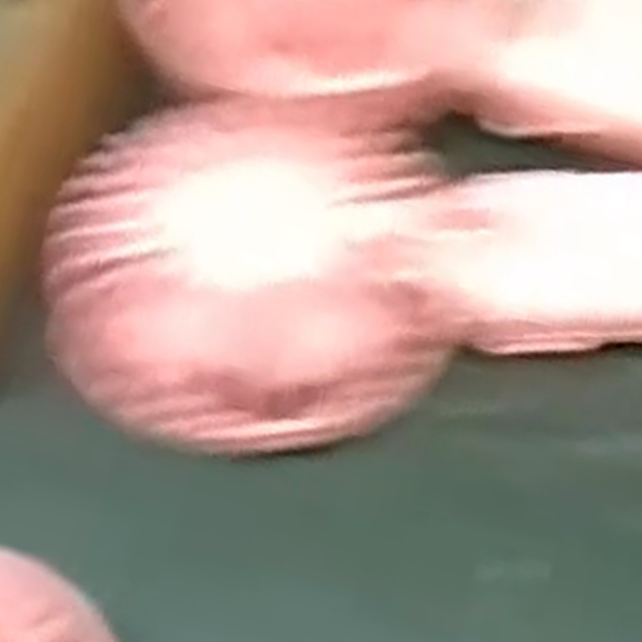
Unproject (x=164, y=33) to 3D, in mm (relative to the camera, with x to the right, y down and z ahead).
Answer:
(-41, -75, 386)

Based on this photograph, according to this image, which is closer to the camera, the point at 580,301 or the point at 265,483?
the point at 580,301

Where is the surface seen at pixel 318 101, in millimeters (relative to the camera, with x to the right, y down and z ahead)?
(-1, -57, 376)

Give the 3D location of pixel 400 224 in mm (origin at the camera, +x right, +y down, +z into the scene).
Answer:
(20, -24, 360)

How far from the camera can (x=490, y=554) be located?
0.473 metres

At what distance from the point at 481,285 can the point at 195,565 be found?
146 mm

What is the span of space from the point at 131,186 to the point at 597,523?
0.203 metres

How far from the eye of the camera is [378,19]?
0.391 meters

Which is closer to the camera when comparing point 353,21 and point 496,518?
point 353,21

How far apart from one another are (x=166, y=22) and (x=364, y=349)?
0.341ft

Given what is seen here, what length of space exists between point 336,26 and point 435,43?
0.089 ft

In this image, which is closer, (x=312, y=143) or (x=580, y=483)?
(x=312, y=143)

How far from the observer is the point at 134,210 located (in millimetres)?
357

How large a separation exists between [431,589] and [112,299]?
0.576 feet

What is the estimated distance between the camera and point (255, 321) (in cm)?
34.7

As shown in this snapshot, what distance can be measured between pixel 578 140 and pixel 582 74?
18mm

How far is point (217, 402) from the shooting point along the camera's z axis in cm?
35.5

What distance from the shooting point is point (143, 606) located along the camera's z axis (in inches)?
17.43

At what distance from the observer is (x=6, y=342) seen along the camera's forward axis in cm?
41.4

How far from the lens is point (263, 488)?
45.7cm

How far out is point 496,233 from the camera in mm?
367
